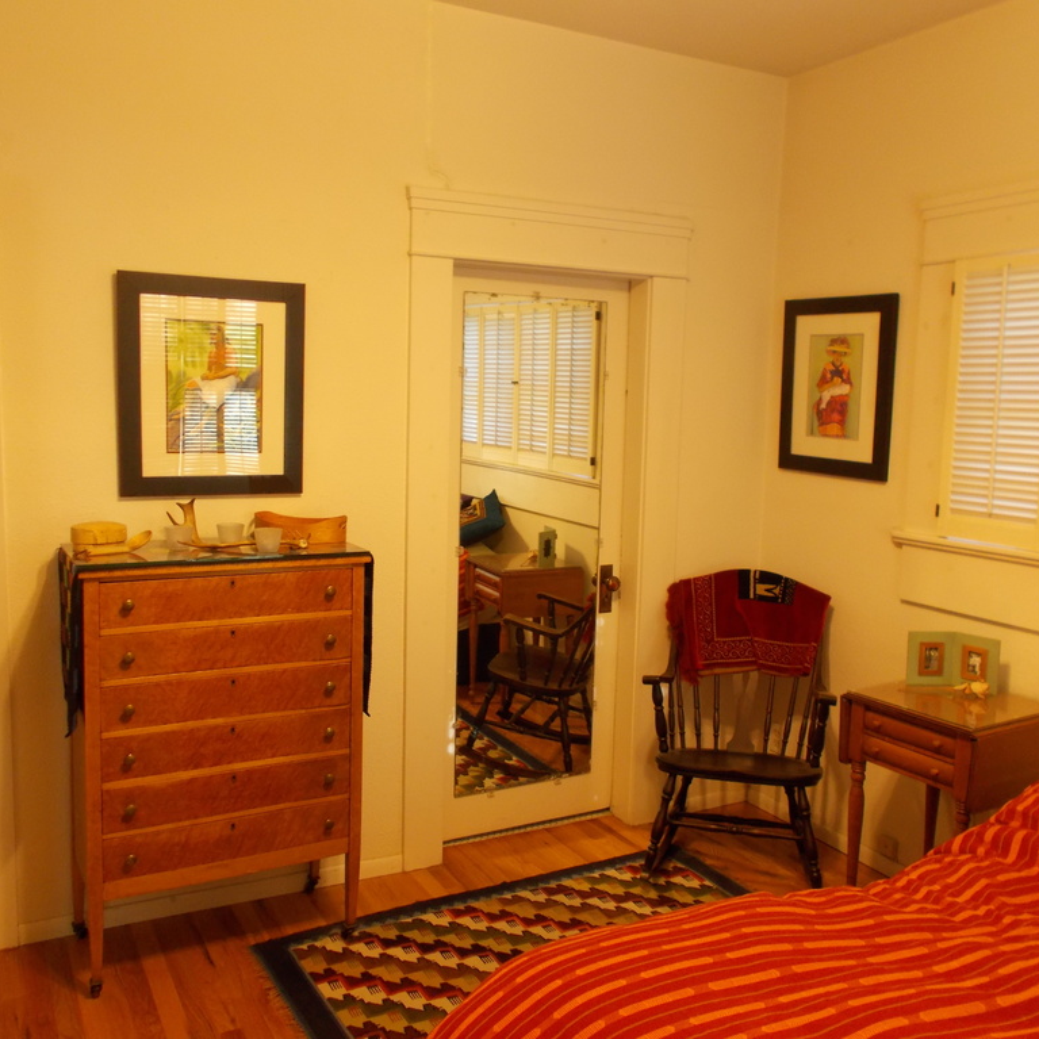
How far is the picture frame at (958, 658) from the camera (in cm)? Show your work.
Endpoints: (907, 655), (1000, 664)
Physical size ≈ 27.2 cm
Apparent size = sqrt((1000 - 907)^2 + (664 - 655)^2) = 93 px
Focal length ≈ 1040 px
Depth = focal length * physical size / apparent size = 1040 * 27.2 / 93 = 304.2 cm
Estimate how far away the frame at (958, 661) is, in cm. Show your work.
Endpoints: (907, 656), (999, 664)
Physical size ≈ 27.1 cm
Apparent size = sqrt((999 - 907)^2 + (664 - 656)^2) = 92 px
Depth = focal length * physical size / apparent size = 1040 * 27.1 / 92 = 306.3 cm
